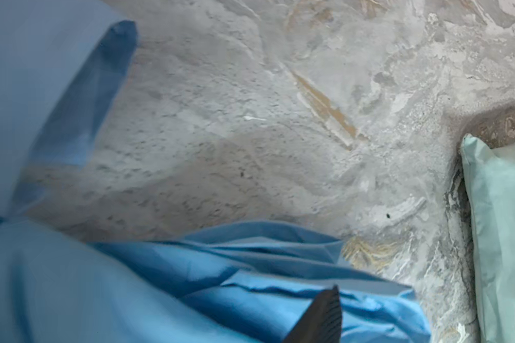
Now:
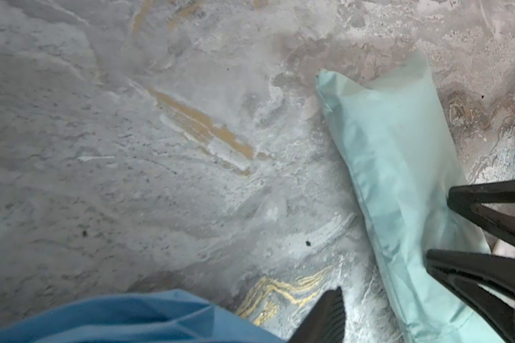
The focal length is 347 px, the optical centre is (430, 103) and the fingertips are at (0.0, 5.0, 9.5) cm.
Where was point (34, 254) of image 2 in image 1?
[210, 183]
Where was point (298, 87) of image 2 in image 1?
[391, 85]
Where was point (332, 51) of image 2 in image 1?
[418, 59]
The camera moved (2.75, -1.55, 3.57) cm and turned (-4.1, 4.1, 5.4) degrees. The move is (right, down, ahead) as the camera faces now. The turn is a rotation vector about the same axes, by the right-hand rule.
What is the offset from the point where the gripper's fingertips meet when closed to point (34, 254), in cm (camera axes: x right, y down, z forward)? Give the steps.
Same point in image 1: (210, 183)
Lens distortion: small
With the camera's turn undone = (210, 183) rotated by (4.1, -4.1, -5.4) degrees = (185, 183)
Shift in x = 185 − 34 = 151 px
Pixels from centre = 185 − 430 = -245 px
Depth = (focal length × move right − pixels from centre × move ahead) ÷ shift = (347 × 2.75 − (-245) × 3.57) ÷ 151 = (954.25 − (-874.65)) ÷ 151 = 1828.9 ÷ 151 = 12.1 cm
Right of the camera ≈ -13.9 cm
Down from the camera ≈ 4.9 cm
From the fingertips = (right, down, depth) − fingertips = (-13.9, 4.9, 12.1) − (0.0, 5.0, 9.5) = (-13.9, -0.1, 2.6) cm
If I closed now, would that point be between the fingertips? no
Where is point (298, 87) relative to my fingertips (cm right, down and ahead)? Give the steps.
Same point in image 1: (391, 85)
Lens distortion: small
With the camera's turn undone = (391, 85) rotated by (4.1, -4.1, -5.4) degrees = (363, 65)
Shift in x = 363 − 298 = 65 px
Pixels from centre = 363 − 430 = -67 px
Depth = (focal length × move right − pixels from centre × move ahead) ÷ shift = (347 × 2.75 − (-67) × 3.57) ÷ 65 = (954.25 − (-239.19)) ÷ 65 = 1193.44 ÷ 65 = 18.4 cm
Right of the camera = (x − centre x) × depth ÷ focal length = (298 − 430) × 18.4 ÷ 347 = -7.0 cm
Down from the camera = (y − centre y) × depth ÷ focal length = (87 − 103) × 18.4 ÷ 347 = -0.8 cm
From the fingertips = (right, down, depth) − fingertips = (-7.0, -0.8, 18.4) − (0.0, 5.0, 9.5) = (-7.0, -5.8, 8.9) cm
If I closed now, would that point be between the fingertips? no
